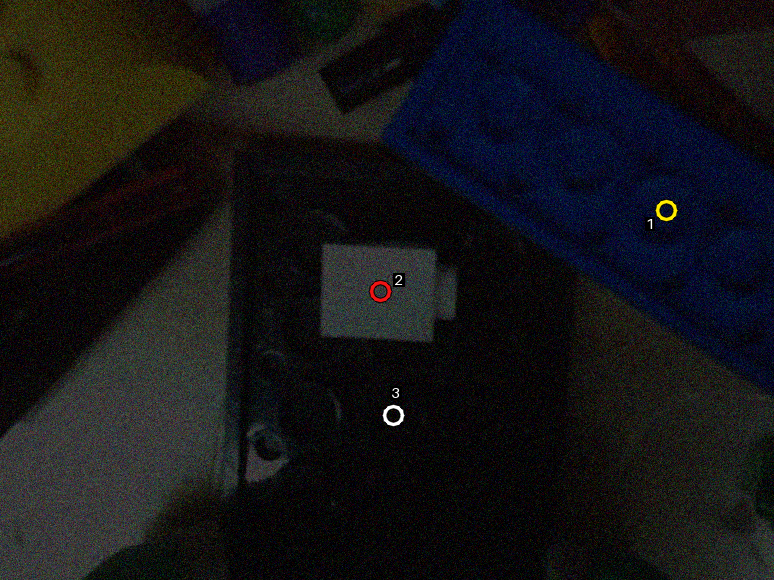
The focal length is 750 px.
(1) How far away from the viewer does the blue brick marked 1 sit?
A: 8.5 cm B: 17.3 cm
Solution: A
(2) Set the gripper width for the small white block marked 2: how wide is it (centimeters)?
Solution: 1.5 cm
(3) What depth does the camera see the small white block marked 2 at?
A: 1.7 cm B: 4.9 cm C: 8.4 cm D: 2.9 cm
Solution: C
